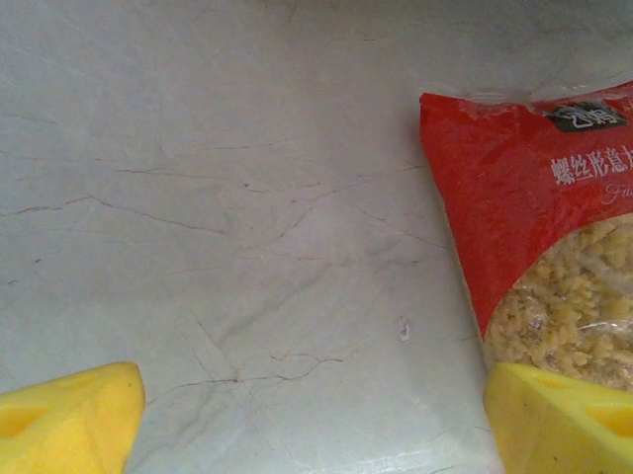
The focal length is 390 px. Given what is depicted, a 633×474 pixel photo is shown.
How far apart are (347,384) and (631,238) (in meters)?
0.163

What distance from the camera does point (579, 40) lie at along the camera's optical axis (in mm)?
277

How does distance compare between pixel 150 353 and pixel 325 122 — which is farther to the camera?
pixel 325 122

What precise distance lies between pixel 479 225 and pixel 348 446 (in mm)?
123

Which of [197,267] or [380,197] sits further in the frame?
[380,197]

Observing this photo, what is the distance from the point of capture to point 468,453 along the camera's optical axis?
0.652ft

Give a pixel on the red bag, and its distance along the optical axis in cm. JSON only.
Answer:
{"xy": [534, 227], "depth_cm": 18.3}

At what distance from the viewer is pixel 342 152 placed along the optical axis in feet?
0.678

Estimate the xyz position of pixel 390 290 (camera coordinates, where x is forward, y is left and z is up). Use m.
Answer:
(0.201, -0.041, -0.027)

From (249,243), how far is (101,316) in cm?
7.0

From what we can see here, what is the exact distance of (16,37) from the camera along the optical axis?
17.0cm

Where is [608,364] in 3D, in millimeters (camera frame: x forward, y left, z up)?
(189, -146, -62)

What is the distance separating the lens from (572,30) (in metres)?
0.276

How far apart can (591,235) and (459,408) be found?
0.110 metres

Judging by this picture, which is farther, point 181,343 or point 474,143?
point 474,143

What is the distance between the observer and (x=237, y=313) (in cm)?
17.8

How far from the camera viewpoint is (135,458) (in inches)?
6.18

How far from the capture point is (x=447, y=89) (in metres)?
0.235
